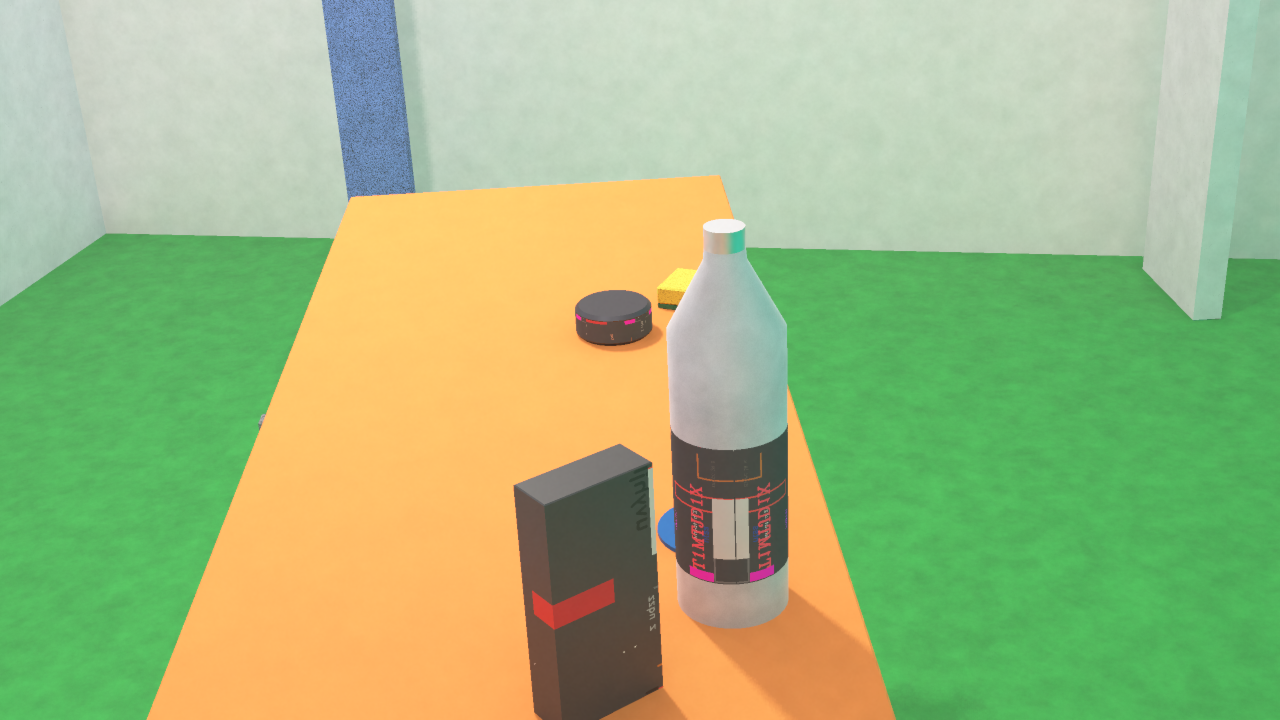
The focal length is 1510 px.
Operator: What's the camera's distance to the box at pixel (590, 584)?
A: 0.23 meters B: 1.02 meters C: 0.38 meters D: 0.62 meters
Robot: B
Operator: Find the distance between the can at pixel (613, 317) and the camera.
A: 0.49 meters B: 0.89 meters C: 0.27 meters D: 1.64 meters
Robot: D
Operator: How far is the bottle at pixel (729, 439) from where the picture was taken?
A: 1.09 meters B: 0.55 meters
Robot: A
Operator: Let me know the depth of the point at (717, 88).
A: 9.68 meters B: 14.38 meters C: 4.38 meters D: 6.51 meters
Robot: C
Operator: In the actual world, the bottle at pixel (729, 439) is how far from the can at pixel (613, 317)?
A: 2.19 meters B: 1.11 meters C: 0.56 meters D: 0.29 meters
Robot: C
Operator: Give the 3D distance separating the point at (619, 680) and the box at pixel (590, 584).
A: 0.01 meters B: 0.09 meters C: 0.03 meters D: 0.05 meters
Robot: B
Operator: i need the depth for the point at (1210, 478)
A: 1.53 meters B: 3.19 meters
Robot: B
